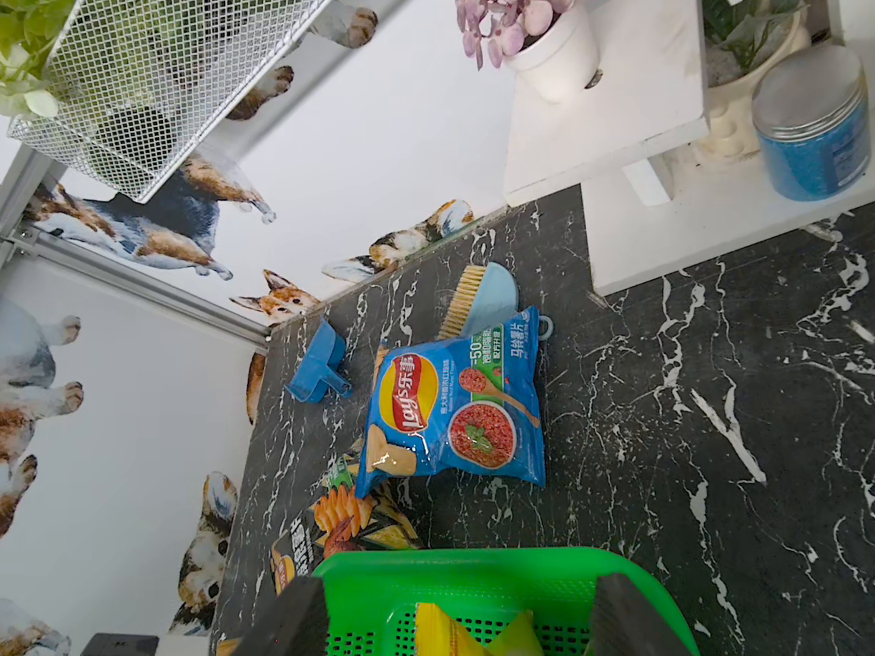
Is the blue jar's pixel x-coordinate greater than half the image width? -> yes
Suppose the lens faces south horizontally: is the blue jar more to the west or east of the image centre? -> west
